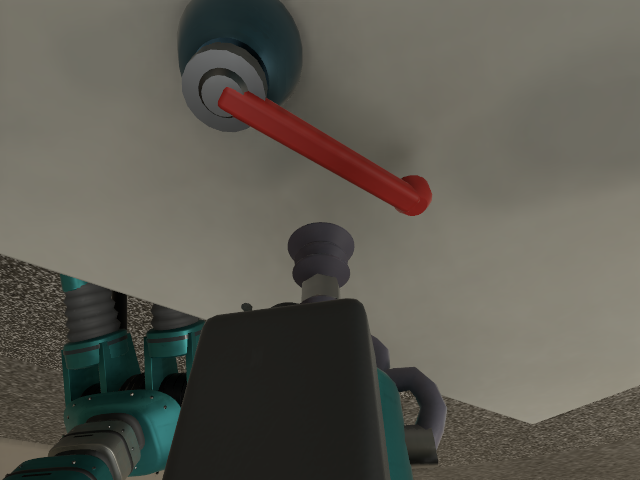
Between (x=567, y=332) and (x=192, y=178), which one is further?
(x=567, y=332)

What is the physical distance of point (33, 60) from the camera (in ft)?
0.66

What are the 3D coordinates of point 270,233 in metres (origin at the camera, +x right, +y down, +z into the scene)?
(-0.040, -0.005, 0.292)

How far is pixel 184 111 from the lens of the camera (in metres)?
0.22

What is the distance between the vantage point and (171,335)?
68.6 centimetres

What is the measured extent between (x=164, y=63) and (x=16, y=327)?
7.009ft

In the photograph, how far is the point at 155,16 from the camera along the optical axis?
187mm

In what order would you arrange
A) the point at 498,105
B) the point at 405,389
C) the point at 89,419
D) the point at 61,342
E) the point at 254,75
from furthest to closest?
the point at 61,342, the point at 89,419, the point at 498,105, the point at 254,75, the point at 405,389

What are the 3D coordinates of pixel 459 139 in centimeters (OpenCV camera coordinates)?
(9.1, -6.6, 23.7)

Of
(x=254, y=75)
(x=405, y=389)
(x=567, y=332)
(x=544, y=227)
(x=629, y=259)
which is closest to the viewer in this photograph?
(x=405, y=389)

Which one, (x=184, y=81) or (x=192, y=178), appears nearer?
(x=184, y=81)

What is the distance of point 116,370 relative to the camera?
0.74 m

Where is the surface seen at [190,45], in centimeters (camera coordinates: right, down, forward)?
(-5.8, -8.7, 16.3)

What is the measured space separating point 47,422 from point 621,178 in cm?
341.9

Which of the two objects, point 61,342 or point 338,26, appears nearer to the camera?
point 338,26

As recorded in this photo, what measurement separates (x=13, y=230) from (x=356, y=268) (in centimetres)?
27.9

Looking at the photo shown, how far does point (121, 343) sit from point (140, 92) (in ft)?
2.29

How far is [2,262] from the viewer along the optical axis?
4.722 feet

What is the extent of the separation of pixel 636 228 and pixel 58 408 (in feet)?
10.20

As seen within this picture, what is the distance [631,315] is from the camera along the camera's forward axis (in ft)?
1.24

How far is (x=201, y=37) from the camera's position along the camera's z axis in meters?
0.16

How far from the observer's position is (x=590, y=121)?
0.752 feet

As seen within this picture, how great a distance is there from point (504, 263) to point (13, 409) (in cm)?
322.5
